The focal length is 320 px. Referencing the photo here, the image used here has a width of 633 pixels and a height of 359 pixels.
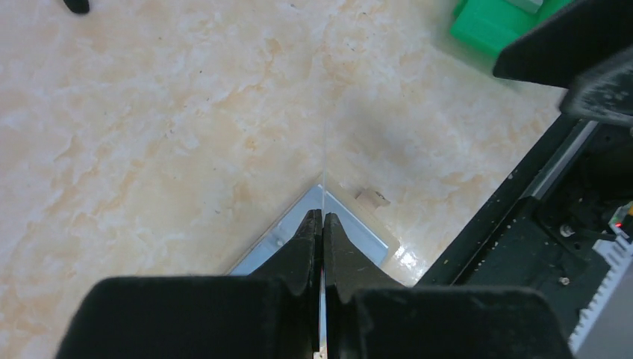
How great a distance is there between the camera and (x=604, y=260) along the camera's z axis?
1.136 ft

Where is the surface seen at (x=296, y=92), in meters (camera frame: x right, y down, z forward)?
(-0.026, -0.090, 0.335)

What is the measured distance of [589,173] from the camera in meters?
0.352

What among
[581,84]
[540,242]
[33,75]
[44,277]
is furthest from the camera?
[540,242]

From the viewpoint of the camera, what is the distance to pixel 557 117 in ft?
1.276

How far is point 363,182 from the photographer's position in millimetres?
325

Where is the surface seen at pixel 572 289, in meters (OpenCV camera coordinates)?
(0.261, 0.113, 0.331)

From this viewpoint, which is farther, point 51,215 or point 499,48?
point 499,48

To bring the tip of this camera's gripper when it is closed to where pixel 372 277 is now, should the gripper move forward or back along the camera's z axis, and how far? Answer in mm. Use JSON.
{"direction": "back", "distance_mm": 72}

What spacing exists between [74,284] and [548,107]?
1.723 feet

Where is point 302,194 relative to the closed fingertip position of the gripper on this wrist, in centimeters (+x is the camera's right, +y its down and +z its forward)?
(-1.8, -0.5, 16.1)

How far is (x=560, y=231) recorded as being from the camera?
34.0 cm

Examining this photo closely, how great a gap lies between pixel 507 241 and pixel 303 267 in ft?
1.067

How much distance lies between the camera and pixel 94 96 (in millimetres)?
298

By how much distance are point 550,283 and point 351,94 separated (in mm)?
284

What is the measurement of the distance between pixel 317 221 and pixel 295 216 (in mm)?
176

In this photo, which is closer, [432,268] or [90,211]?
[90,211]

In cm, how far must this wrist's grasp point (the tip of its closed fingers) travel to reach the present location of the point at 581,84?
10.9

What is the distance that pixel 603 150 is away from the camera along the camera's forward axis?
1.212ft

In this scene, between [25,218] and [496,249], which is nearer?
[25,218]

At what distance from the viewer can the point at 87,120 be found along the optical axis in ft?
0.957

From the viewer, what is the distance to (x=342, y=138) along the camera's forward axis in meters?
0.332

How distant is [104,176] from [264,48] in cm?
19.7

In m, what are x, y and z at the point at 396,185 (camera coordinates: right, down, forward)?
(0.077, 0.006, 0.330)

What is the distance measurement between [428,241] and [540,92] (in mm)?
244

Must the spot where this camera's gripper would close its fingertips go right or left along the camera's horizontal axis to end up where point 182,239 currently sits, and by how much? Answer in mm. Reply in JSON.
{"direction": "left", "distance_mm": 123}

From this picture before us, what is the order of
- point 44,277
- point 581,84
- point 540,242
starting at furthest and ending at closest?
point 540,242, point 44,277, point 581,84
